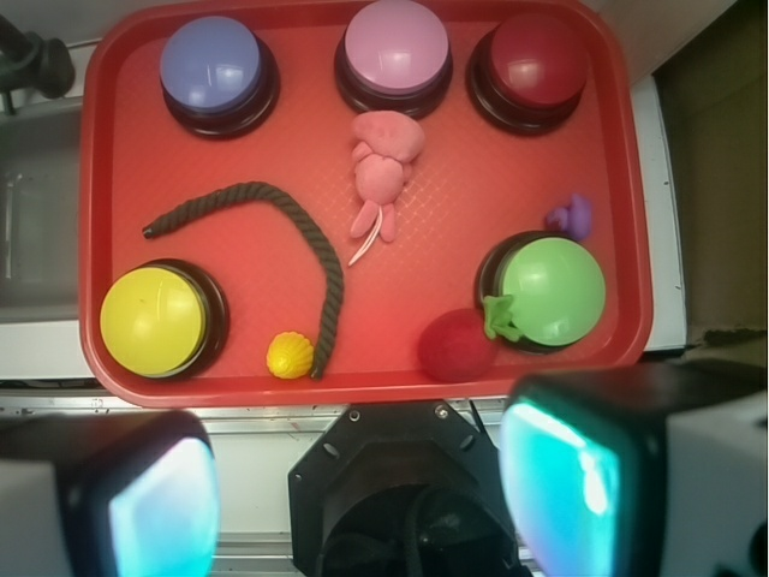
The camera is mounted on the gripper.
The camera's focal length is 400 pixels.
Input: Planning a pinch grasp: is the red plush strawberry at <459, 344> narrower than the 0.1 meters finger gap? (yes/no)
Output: Yes.
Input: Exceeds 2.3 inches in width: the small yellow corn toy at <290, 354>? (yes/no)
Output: No.
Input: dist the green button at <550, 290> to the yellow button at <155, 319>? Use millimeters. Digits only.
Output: 250
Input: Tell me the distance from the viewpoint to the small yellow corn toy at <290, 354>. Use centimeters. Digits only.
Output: 25.5
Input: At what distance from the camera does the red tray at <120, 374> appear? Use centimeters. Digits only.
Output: 26.7
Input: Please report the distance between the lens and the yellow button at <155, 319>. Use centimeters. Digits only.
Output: 24.4
